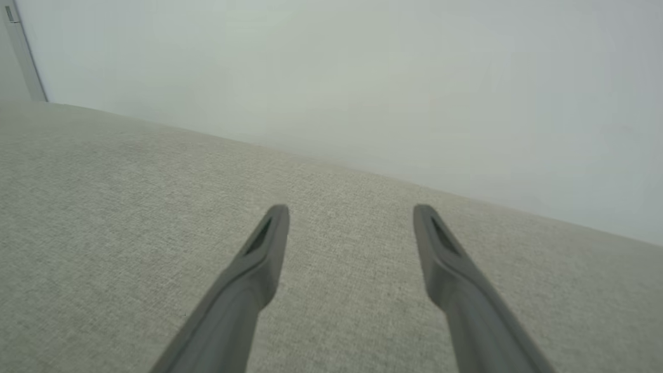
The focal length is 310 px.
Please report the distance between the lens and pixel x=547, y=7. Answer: 14.0 inches
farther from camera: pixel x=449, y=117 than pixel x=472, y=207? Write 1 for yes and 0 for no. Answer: 1
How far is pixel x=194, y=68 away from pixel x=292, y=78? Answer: 8.1 inches
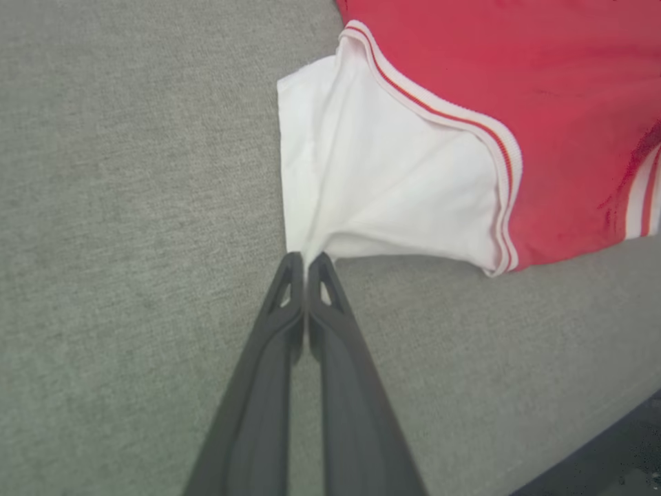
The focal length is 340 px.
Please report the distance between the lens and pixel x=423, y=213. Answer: 5.7 inches
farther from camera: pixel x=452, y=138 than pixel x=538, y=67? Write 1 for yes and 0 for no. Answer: 0
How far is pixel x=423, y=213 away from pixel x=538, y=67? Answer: 5.8 inches
